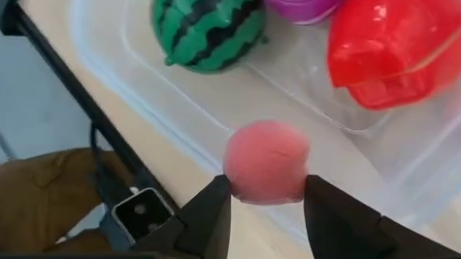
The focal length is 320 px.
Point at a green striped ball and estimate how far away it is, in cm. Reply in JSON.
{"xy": [209, 11], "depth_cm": 14.6}
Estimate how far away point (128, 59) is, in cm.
25.9
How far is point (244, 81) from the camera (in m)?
0.214
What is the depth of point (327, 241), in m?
0.085
